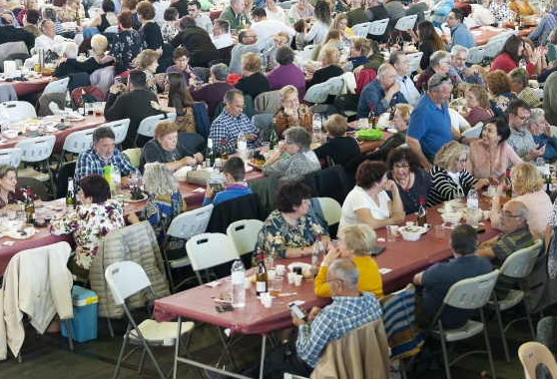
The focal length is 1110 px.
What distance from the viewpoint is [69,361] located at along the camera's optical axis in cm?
773

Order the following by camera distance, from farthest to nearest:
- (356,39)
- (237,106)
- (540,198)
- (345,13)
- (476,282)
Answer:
(345,13), (356,39), (237,106), (540,198), (476,282)

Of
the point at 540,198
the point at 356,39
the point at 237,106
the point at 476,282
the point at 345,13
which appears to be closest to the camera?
the point at 476,282

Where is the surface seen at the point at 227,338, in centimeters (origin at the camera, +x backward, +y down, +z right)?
(-806, 109, -37)

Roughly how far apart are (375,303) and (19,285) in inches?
105

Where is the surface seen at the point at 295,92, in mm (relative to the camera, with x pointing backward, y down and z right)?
(-10789, -950, 171)

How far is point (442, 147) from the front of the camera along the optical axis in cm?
934

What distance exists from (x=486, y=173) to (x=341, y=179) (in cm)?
124

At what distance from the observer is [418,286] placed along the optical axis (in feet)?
24.5

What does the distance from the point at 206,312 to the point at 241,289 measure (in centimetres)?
27

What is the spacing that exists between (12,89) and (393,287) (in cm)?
685

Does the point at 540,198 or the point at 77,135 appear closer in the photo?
the point at 540,198

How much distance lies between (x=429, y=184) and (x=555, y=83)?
2.96 metres

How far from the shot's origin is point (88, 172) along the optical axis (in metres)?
9.35

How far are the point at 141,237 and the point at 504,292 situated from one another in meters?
2.63

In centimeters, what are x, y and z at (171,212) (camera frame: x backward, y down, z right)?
(-870, 18, -84)

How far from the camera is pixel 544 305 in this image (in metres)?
8.03

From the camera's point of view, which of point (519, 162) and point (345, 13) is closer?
point (519, 162)

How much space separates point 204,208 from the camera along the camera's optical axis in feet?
28.0

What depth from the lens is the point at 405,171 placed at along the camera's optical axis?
8.81 meters

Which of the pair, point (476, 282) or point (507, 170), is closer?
point (476, 282)

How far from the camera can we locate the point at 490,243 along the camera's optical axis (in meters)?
8.00

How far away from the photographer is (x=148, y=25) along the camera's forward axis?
14158 mm
